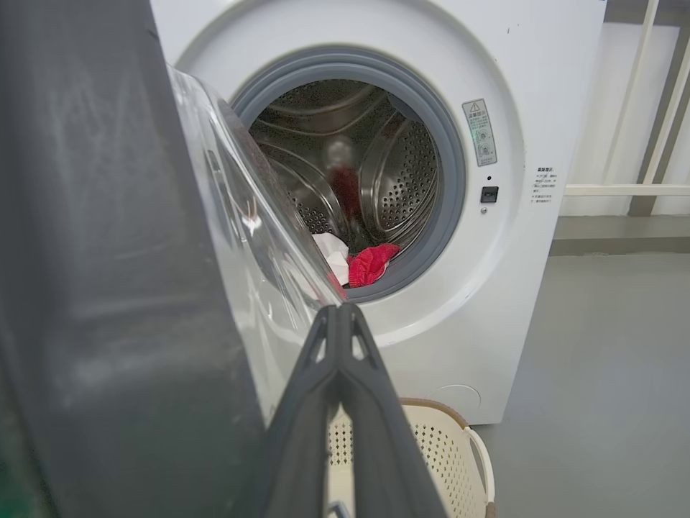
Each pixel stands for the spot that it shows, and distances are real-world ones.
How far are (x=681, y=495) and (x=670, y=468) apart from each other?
0.045m

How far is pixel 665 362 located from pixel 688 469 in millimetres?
289

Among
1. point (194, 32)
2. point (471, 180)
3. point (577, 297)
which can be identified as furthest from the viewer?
point (577, 297)

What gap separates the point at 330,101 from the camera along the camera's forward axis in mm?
661

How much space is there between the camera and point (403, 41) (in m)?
0.362

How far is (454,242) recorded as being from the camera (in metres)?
0.477

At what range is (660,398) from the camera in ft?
2.231

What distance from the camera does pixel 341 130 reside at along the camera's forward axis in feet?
2.317

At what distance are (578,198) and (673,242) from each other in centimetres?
34.6

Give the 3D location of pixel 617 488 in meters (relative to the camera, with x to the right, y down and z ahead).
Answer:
(0.431, 0.364, 0.533)

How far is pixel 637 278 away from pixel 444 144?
42.27 inches

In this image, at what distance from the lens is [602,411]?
0.663 meters

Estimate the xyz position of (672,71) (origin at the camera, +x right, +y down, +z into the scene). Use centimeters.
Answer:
(110.4, -63.2, 109.5)

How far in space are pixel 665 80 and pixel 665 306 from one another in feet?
2.591

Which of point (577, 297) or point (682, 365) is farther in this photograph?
point (577, 297)

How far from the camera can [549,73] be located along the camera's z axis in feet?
1.206

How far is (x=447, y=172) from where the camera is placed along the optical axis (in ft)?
1.408

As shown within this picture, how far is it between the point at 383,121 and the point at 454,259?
352 millimetres

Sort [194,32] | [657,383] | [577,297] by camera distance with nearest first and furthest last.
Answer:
[194,32]
[657,383]
[577,297]

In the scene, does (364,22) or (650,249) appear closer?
(364,22)

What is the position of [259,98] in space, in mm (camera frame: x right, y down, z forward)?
(-94, -177, 382)

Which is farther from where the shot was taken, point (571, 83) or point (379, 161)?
point (379, 161)

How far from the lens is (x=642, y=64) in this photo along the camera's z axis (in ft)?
3.584
